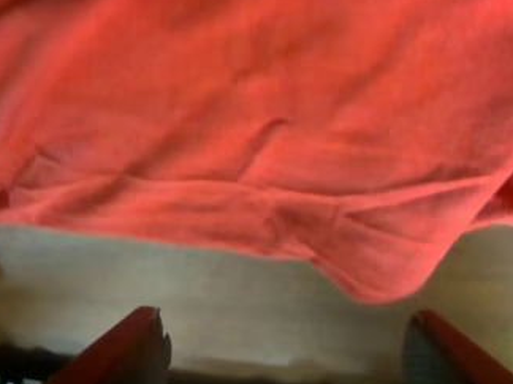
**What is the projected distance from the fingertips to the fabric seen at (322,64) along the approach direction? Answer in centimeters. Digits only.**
13.3

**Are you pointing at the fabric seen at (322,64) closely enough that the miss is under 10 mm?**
No

